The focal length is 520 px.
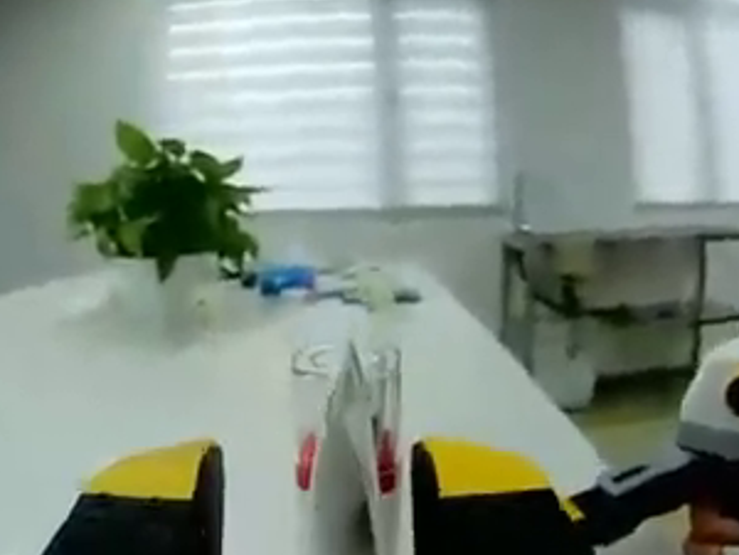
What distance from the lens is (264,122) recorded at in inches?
90.87

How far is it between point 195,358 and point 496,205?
1.909m

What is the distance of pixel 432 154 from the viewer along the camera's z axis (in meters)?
2.359

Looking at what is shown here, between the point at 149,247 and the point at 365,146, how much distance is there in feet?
5.463

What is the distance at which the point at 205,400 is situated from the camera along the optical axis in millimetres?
569

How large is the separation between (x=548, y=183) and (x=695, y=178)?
35.35 inches

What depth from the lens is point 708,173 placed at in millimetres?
2348

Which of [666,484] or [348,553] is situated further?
[666,484]

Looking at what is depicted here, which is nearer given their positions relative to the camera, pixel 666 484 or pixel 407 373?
pixel 666 484

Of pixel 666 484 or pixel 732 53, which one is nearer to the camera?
pixel 666 484

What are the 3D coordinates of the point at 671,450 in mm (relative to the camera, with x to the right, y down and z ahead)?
(180, 107, 261)

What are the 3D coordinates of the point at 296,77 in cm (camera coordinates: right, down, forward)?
(-32.9, -92.5, 229.0)

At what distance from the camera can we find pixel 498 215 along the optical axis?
2.382 meters

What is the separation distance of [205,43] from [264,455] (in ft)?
7.570

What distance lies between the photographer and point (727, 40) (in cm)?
225.5

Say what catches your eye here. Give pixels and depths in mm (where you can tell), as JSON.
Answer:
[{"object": "metal side table", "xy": [634, 238], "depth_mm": 2222}, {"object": "tube", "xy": [363, 509], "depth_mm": 128}, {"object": "potted plant", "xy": [166, 213], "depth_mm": 842}, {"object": "bottle", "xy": [314, 435]}]

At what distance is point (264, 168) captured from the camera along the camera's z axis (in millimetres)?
2334

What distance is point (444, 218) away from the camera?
2379mm
